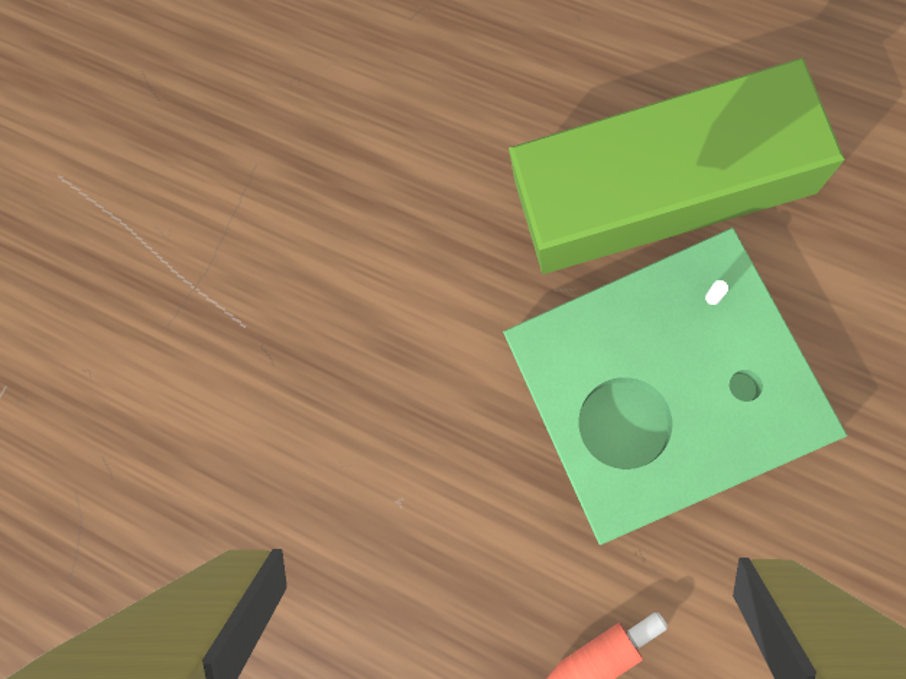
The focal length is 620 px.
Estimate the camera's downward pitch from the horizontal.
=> approximately 72°
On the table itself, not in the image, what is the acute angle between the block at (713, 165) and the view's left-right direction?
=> approximately 14°
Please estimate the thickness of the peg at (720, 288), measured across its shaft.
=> approximately 4mm
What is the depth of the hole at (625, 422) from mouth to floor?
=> approximately 9mm
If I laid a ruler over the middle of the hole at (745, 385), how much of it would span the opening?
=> approximately 9mm
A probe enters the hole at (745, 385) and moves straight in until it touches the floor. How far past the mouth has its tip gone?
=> approximately 7mm
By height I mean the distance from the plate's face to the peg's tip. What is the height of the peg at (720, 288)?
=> approximately 9mm
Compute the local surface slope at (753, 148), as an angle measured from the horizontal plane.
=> approximately 0°
